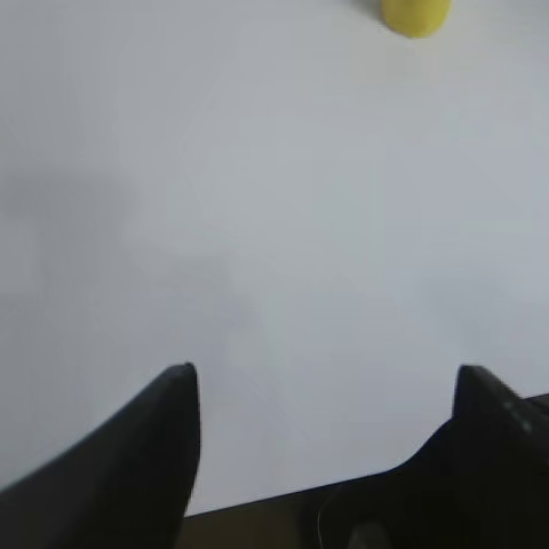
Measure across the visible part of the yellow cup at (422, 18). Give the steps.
Physical size ≈ 4.0 cm
Edge pixels: (384, 18), (444, 18)
Size in pixels = 444 - 384 = 60 px
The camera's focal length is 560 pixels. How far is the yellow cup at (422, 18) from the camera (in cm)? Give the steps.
Depth = focal length · physical size / size in pixels = 560 · 4.0 / 60 = 37.3 cm
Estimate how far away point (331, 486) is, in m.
0.34
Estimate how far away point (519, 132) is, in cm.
38.7
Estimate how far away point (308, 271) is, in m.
0.36
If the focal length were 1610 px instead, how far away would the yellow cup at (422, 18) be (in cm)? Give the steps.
Depth = focal length · physical size / size in pixels = 1610 · 4.0 / 60 = 107.3 cm
